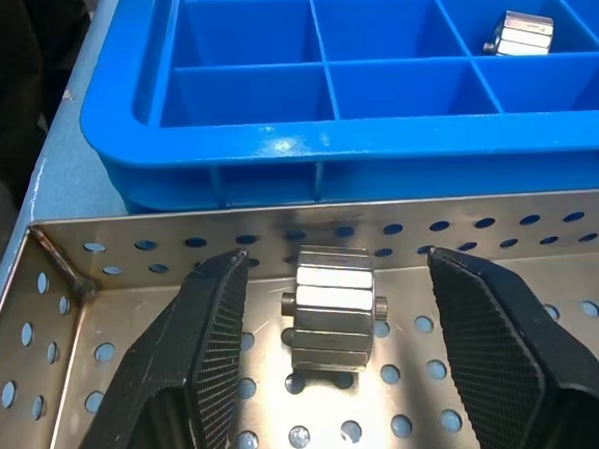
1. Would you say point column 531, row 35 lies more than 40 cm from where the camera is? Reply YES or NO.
NO
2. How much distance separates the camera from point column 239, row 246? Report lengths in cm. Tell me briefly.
The range from the camera to point column 239, row 246 is 12.5 cm.
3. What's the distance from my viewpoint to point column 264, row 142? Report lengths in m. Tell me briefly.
The estimated depth of point column 264, row 142 from the camera is 0.101 m.
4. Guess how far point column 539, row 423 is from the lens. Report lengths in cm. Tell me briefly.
The distance between the lens and point column 539, row 423 is 6.3 cm.
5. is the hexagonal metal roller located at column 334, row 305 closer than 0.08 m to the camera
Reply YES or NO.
NO
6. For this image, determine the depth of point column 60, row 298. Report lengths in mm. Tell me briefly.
The range from the camera to point column 60, row 298 is 124 mm.
